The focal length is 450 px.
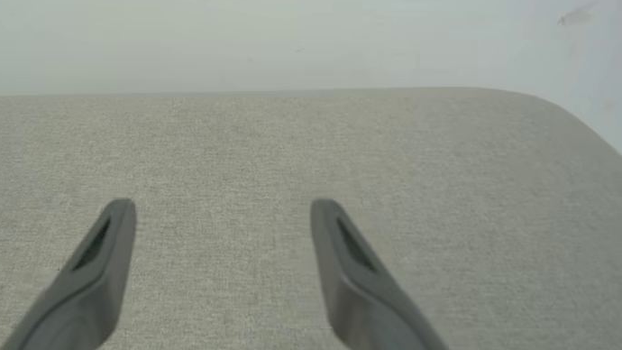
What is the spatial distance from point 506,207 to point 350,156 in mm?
118

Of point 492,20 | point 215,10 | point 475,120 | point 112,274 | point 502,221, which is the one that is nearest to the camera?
point 112,274

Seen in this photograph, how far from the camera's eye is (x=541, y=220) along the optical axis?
13.69 inches

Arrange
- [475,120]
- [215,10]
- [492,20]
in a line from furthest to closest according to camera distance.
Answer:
[492,20] → [215,10] → [475,120]

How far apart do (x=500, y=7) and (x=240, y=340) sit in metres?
0.573

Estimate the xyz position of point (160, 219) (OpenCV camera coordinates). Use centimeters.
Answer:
(-10.4, 3.1, 29.4)

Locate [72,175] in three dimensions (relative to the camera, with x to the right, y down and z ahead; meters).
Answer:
(-0.188, 0.000, 0.321)

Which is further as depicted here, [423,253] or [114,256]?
[423,253]

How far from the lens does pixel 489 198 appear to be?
35.9cm

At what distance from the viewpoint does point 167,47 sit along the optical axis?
58.8cm

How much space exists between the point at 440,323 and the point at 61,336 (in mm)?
238

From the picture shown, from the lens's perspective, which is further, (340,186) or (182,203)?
(340,186)

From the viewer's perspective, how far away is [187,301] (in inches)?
9.75

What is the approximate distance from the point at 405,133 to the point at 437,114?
0.057m

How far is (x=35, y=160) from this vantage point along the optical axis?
13.08 inches

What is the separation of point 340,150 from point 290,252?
0.414 feet

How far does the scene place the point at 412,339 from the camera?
0.256ft

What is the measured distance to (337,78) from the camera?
2.151 feet

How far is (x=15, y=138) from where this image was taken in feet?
1.175

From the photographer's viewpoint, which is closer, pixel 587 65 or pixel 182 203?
pixel 182 203

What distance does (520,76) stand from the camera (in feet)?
2.287

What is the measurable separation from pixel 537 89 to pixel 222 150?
535 millimetres

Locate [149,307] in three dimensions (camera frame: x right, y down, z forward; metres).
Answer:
(-0.092, 0.077, 0.241)
